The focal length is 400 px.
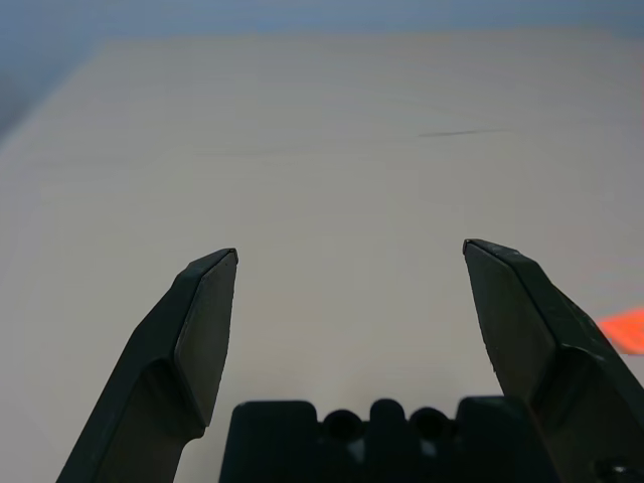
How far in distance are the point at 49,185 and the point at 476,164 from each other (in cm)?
42.6

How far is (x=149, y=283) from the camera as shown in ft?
0.901

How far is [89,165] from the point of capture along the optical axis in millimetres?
402

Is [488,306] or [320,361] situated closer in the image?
[488,306]

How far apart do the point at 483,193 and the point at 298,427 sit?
36.8 centimetres

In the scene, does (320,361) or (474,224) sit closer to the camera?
(320,361)

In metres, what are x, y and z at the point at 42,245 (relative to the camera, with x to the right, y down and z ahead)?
(-0.217, -0.002, 0.302)

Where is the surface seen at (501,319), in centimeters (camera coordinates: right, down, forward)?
(4.3, 1.8, 9.7)

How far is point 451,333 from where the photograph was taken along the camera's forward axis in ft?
0.824

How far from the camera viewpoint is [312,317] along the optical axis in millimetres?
257

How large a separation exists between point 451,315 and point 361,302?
0.194 feet

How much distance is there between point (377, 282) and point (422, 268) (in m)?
0.039

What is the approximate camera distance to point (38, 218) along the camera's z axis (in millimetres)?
328

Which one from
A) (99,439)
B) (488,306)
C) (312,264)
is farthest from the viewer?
(312,264)

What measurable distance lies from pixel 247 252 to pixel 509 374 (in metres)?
0.238

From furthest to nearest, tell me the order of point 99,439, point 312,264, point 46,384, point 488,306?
point 312,264, point 46,384, point 488,306, point 99,439

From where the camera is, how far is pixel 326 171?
1.339ft

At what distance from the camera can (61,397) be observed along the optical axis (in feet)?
0.679

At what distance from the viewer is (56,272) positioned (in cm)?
28.0

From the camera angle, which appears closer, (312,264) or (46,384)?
(46,384)

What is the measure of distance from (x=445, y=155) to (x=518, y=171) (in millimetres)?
78

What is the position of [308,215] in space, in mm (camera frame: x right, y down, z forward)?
(-14, -27, 346)

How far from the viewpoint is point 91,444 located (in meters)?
0.062
